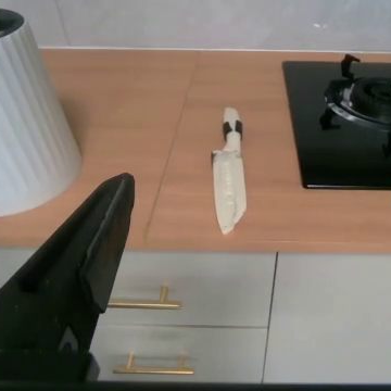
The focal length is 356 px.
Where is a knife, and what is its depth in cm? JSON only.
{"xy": [229, 173], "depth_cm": 48.8}
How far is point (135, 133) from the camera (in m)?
0.570
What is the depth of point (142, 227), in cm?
43.7
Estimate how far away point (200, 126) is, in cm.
58.7
